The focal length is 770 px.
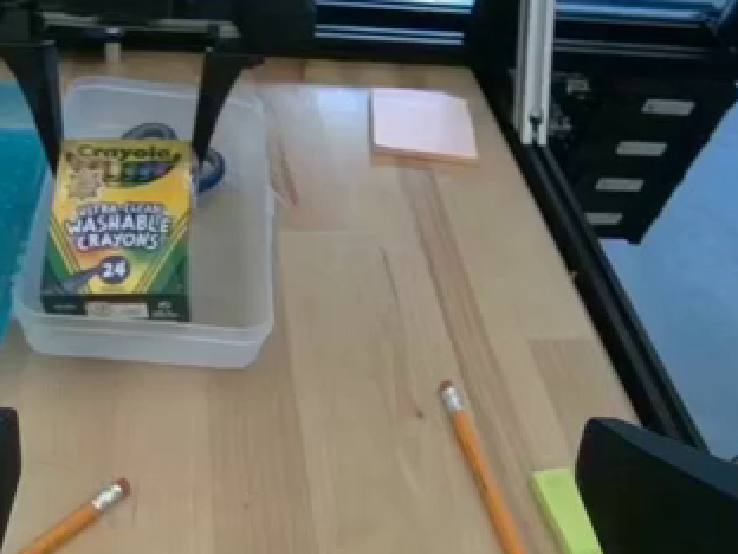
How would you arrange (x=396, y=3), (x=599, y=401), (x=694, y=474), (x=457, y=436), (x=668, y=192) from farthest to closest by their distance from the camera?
(x=668, y=192), (x=396, y=3), (x=599, y=401), (x=457, y=436), (x=694, y=474)

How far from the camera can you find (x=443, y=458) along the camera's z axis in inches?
15.56

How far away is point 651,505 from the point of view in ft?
0.32

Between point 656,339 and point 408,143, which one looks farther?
point 656,339

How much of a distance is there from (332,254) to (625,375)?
183mm

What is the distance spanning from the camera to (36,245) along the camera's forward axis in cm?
39.6

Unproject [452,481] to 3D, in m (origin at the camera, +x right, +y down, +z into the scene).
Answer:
(0.040, 0.102, 0.387)

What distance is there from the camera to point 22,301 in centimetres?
35.6

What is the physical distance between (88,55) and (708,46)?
21.14 inches

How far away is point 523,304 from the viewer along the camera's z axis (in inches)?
19.27

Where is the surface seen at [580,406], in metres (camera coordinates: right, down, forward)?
(0.113, 0.071, 0.441)

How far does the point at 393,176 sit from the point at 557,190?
118 mm

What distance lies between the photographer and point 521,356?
1.502 feet

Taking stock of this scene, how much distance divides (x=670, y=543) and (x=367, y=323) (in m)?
0.36

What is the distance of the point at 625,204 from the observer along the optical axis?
0.81 meters

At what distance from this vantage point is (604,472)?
0.11m

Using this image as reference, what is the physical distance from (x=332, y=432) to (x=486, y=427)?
8.3cm

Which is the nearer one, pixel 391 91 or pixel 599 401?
pixel 599 401

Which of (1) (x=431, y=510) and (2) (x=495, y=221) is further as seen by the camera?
(2) (x=495, y=221)

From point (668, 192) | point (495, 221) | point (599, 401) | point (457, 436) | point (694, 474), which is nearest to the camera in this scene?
point (694, 474)

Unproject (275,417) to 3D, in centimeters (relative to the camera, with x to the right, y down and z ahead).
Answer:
(-4.8, 7.2, 38.9)

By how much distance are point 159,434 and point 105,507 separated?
0.05 meters

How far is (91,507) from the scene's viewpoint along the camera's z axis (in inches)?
12.83
